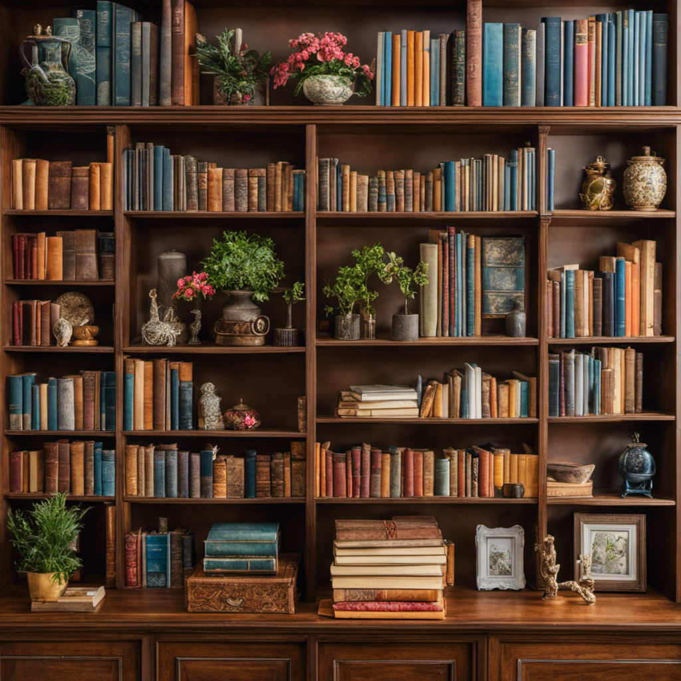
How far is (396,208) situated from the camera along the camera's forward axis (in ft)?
10.3

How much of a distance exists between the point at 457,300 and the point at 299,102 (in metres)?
1.20

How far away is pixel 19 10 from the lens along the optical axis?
3.32 m

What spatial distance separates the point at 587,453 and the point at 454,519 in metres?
0.72

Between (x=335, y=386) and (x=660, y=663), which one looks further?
(x=335, y=386)

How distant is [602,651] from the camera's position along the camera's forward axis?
2846 mm

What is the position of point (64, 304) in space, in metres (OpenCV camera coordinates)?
(-1.28, -0.17, 3.30)

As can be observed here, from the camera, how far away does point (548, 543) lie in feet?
10.1

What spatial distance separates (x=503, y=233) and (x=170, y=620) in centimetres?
224

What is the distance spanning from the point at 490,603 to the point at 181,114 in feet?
8.10

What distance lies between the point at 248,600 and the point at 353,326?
1.22 m

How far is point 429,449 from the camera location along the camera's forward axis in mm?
3324

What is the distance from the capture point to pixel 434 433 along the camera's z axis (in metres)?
3.43

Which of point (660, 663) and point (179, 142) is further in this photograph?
point (179, 142)

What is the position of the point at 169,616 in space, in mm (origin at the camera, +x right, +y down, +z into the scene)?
(-684, 1106, 2852)

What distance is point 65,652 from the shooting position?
286 cm

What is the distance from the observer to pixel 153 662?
2857 mm

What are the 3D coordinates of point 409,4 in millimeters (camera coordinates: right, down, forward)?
(320, -1561, 3307)

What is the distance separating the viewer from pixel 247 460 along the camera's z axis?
319 centimetres

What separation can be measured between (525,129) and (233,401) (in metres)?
1.84
